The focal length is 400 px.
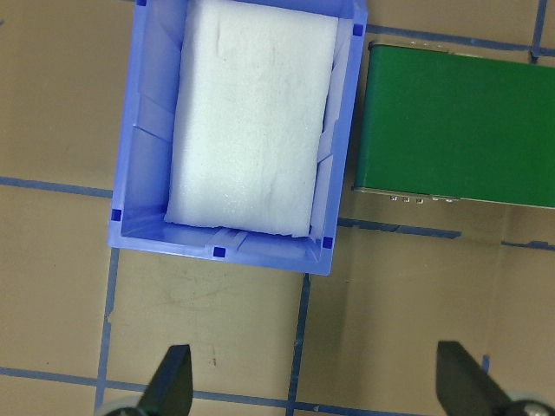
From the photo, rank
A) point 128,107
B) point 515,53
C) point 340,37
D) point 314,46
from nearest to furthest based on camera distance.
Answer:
point 128,107
point 340,37
point 314,46
point 515,53

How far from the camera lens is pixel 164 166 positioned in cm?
44.8

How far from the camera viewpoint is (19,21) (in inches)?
18.95

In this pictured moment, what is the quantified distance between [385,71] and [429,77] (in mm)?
47

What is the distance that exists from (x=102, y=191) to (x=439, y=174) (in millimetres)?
391

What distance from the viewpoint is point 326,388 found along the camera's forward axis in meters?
0.508

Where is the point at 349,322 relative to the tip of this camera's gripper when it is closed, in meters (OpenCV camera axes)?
(0.075, 0.085, 0.344)

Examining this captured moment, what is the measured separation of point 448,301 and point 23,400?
1.803 ft

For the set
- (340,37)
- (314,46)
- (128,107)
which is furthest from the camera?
(314,46)

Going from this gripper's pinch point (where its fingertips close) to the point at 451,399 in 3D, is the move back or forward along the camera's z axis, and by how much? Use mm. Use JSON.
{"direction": "back", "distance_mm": 27}

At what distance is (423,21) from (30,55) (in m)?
0.478

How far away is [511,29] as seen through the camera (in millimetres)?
491

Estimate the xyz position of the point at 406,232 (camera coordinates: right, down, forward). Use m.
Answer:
(0.157, 0.029, 0.500)

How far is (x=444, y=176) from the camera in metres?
0.423

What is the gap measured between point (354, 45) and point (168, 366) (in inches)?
12.35

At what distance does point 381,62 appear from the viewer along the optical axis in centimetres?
41.9

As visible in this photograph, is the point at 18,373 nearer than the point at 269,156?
No

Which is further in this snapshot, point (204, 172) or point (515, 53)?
point (515, 53)

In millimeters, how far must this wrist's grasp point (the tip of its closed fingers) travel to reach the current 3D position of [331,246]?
202

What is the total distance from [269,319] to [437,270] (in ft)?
0.718

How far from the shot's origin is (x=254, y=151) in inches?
18.12

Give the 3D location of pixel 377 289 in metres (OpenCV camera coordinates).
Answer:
(0.122, 0.099, 0.503)

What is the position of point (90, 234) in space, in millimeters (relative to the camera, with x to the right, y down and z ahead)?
(-233, 31, 495)

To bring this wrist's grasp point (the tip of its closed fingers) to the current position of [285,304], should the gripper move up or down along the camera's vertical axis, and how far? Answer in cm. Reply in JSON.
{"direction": "down", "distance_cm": 6.1}

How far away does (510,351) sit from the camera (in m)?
0.509

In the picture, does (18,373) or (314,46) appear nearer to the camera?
(314,46)

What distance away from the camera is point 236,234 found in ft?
1.460
